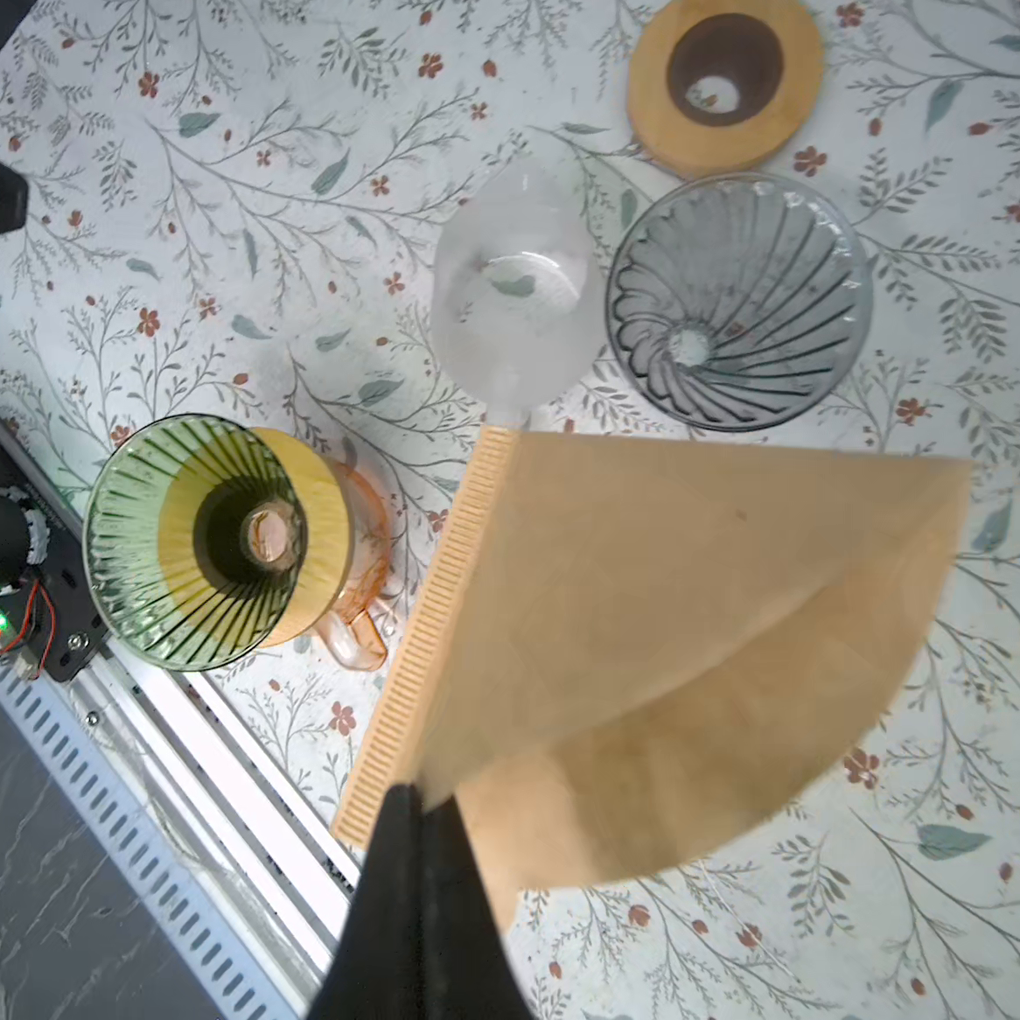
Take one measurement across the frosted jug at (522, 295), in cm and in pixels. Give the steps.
True size ≈ 12.2 cm
Edge pixels: (452, 217), (590, 369)
Size in pixels = sqrt((590 - 452)^2 + (369 - 217)^2) = 205 px
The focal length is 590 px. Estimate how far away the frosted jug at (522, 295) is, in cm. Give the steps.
Distance from the camera = focal length * true size / size in pixels = 590 * 12.2 / 205 = 35.1 cm
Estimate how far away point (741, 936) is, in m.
0.320
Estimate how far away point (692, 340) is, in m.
0.339
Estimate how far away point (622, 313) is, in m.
0.281
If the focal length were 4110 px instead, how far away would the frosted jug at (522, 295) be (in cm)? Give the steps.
Distance from the camera = focal length * true size / size in pixels = 4110 * 12.2 / 205 = 244.6 cm
